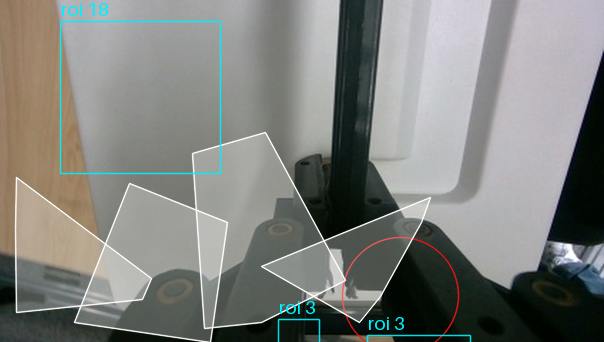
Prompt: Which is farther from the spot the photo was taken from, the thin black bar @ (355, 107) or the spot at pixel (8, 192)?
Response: The spot at pixel (8, 192)

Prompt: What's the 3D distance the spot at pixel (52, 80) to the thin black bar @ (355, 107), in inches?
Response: 13.7 inches

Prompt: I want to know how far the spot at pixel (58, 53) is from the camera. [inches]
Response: 11.5 inches

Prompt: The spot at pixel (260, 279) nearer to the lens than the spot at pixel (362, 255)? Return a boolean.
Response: True

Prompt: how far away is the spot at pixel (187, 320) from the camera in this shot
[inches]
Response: 2.0 inches

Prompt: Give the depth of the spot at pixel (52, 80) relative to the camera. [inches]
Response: 11.7 inches

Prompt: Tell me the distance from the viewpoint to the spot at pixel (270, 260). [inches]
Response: 2.5 inches

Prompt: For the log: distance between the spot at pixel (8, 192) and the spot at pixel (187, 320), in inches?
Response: 15.7 inches

